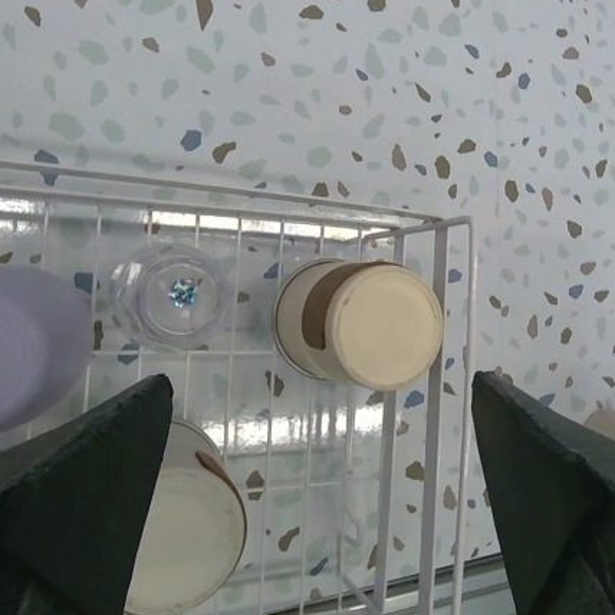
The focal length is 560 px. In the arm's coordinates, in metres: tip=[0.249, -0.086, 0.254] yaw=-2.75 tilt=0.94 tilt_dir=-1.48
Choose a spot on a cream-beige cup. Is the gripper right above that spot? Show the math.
Cream-beige cup: pixel (359, 324)
Spot straight below the gripper: (194, 338)
Error right in the image: about 0.061 m
Error up in the image: about 0.013 m
Image right, in the arm's axes = (cos(yaw), sin(yaw)) = (cos(-2.75), sin(-2.75)) = (-0.924, -0.382)
Image up, in the arm's axes = (-sin(yaw), cos(yaw)) = (0.382, -0.924)
Move = error right * image right + error up * image up = 0.061 * (-0.924, -0.382) + 0.013 * (0.382, -0.924) = (-0.051, -0.035) m
Target = tip + move = (0.249, -0.086) + (-0.051, -0.035) = (0.198, -0.121) m
Distance to move = sqrt((-0.051)^2 + (-0.035)^2) = 0.062 m
Lined up (within 0.02 m)? 0.062 >= 0.02, so no
